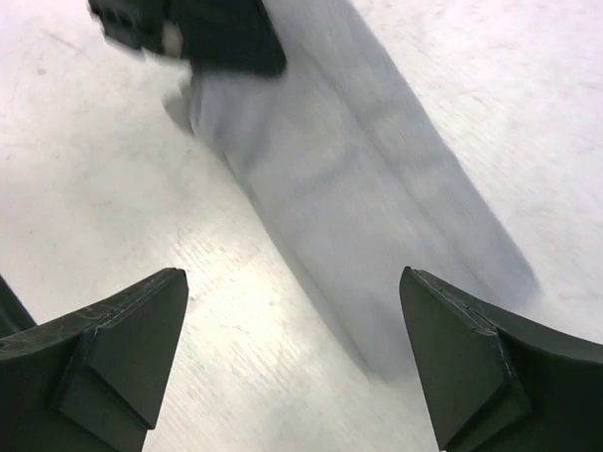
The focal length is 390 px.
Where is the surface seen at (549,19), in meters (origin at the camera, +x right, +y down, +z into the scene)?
(0.182, -0.152, 0.286)

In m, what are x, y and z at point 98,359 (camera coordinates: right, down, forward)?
(-0.043, 0.028, 0.082)

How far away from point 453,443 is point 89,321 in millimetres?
95

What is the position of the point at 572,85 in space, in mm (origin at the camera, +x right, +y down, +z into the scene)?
(192, -99, 276)

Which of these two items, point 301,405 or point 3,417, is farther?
point 301,405

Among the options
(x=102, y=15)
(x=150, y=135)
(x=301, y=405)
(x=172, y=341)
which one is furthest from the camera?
(x=150, y=135)

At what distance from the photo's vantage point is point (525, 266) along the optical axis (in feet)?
0.860

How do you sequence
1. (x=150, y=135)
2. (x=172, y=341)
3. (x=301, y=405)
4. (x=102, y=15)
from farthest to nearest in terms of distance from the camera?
1. (x=150, y=135)
2. (x=301, y=405)
3. (x=102, y=15)
4. (x=172, y=341)

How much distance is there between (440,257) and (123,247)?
23.8cm

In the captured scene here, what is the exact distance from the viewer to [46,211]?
1.043 ft

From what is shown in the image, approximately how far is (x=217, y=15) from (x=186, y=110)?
0.129 meters

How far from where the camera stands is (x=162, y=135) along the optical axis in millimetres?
314

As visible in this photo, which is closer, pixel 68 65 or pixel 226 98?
pixel 226 98

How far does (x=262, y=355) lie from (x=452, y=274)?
0.471 feet

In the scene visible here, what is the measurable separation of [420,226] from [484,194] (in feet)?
0.163

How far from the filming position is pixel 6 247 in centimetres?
31.8

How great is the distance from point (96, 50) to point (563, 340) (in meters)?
0.391

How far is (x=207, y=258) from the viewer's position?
11.54 inches

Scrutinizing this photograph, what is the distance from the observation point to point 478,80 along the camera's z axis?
0.286 meters

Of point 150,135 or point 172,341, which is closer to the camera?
point 172,341

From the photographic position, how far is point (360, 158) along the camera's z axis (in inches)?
11.29

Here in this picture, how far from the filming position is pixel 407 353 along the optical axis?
0.866 feet

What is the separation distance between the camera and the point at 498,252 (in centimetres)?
26.6
